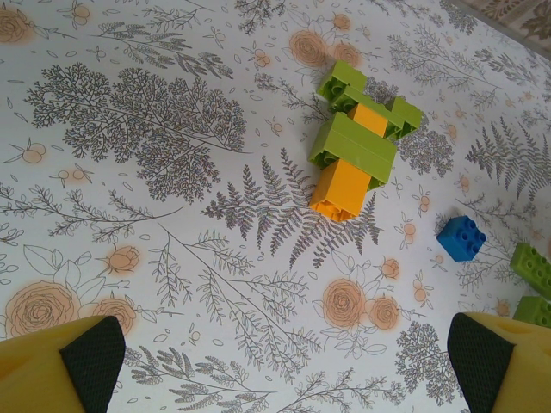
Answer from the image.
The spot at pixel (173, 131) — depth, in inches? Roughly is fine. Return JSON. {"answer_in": 10}
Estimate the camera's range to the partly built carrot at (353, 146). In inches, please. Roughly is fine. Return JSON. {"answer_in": 11}
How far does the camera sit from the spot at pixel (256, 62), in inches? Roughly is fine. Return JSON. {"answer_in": 12}
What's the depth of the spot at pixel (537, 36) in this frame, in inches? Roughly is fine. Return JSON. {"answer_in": 19}
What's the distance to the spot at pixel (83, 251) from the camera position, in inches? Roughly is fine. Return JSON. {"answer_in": 9}
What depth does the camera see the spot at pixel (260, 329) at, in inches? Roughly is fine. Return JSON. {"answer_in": 10}
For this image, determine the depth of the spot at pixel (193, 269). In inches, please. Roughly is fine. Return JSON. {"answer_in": 10}
